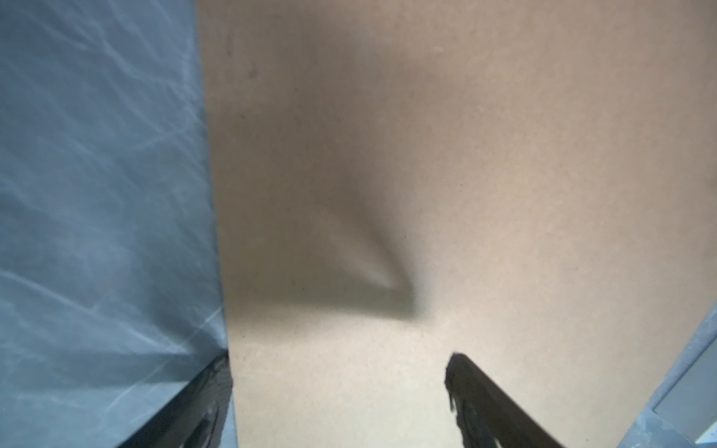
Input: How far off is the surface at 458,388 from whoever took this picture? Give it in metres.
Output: 0.088
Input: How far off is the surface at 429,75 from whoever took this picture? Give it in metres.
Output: 0.078
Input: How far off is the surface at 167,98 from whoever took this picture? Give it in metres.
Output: 0.061
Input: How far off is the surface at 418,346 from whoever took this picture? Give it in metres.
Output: 0.117
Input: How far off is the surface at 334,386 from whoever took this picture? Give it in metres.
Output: 0.110
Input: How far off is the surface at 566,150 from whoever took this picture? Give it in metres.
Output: 0.102
